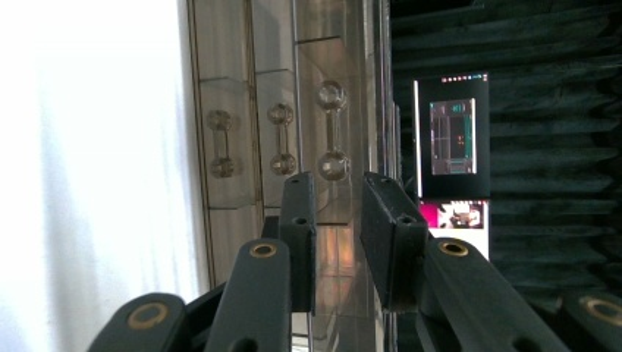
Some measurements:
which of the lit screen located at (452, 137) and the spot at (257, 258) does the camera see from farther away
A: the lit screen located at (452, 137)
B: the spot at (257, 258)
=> A
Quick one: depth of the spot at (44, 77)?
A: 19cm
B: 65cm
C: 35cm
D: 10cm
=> D
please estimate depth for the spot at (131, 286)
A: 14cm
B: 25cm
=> A
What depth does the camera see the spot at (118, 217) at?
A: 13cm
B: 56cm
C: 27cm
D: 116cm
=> A
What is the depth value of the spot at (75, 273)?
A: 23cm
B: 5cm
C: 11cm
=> C
